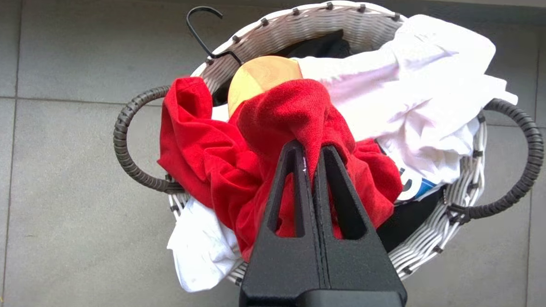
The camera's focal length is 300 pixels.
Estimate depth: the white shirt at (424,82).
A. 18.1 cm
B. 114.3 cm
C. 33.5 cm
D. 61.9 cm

C

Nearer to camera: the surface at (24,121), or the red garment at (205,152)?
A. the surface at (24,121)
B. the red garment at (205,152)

B

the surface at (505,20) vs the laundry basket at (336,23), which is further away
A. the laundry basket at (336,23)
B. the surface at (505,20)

B

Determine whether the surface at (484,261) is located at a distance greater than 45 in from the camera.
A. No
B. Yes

A

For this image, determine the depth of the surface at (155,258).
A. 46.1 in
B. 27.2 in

B

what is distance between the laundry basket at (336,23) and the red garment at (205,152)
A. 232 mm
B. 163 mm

A

